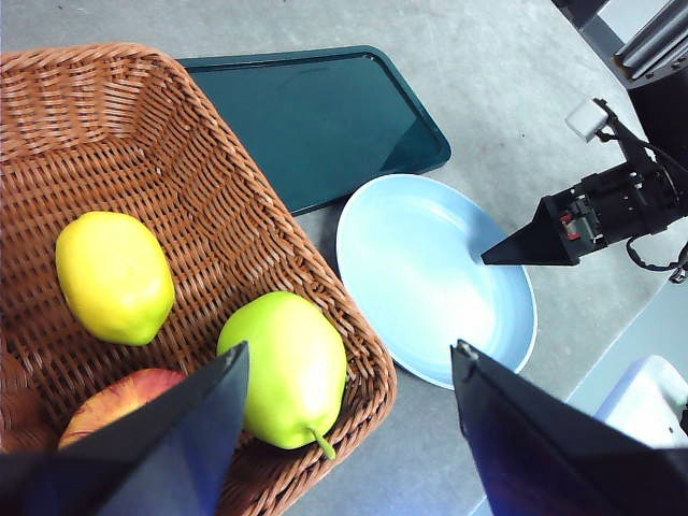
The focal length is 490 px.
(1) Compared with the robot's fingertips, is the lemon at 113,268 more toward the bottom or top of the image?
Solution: Top
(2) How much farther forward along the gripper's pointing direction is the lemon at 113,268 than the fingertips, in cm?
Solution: 11.7 cm
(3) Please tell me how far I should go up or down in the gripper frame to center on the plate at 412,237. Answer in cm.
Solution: Down by 6.7 cm
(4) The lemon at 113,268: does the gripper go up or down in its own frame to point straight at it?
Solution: Down
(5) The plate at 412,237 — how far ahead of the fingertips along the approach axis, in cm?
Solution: 31.4 cm
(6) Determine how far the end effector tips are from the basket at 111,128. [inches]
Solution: 11.7 in
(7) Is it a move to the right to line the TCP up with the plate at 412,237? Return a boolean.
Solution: True
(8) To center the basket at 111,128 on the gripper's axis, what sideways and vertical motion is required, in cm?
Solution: Left by 17.0 cm, up by 3.7 cm
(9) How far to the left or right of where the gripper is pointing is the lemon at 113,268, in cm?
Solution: Left by 12.1 cm
